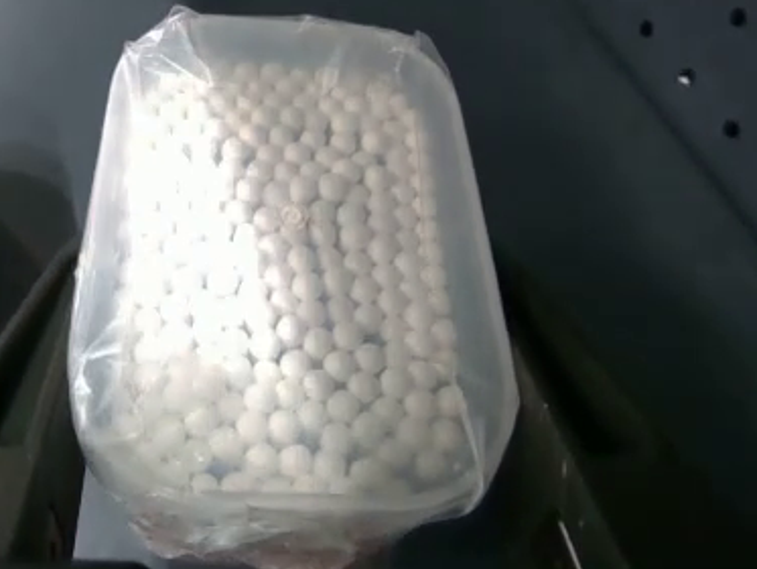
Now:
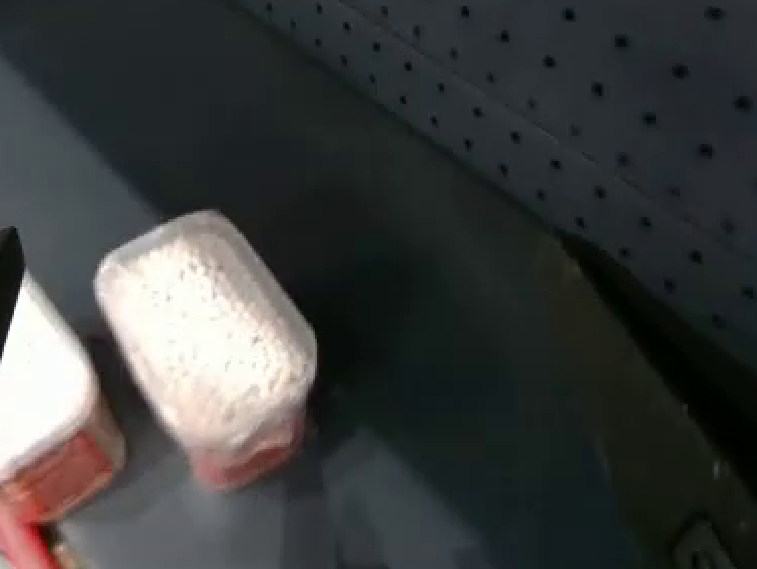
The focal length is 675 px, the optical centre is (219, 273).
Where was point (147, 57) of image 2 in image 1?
out of view
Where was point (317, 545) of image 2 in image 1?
out of view
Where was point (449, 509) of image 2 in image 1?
out of view
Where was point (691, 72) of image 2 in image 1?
out of view
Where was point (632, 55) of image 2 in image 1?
out of view
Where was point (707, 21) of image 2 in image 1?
out of view
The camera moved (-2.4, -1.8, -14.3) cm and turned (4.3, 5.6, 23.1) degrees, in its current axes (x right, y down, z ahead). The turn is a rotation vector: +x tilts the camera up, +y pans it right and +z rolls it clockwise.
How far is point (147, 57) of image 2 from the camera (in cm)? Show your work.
Match in image 1: out of view, so can't triangulate
Estimated depth ≈ 46.8 cm
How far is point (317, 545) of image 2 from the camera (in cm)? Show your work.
Match in image 1: out of view, so can't triangulate
Estimated depth ≈ 26.8 cm
